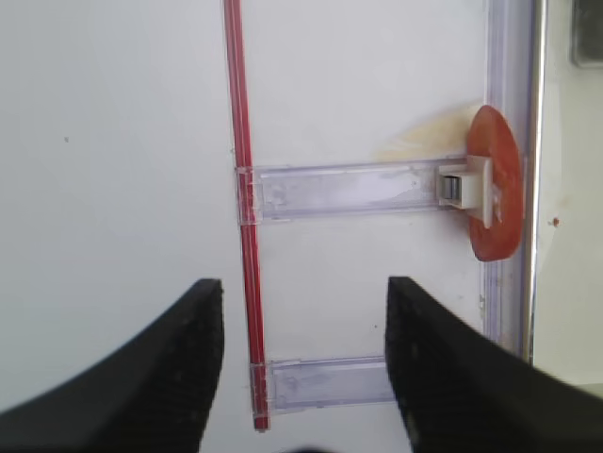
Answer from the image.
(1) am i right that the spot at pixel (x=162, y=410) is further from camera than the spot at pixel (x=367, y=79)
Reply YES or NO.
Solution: NO
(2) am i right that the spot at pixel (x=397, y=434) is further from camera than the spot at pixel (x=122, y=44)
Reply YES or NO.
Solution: YES
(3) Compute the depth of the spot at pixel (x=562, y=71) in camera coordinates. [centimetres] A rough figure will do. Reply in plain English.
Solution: 30 cm, roughly.
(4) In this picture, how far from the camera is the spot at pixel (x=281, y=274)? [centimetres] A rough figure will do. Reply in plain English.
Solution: 32 cm, roughly.
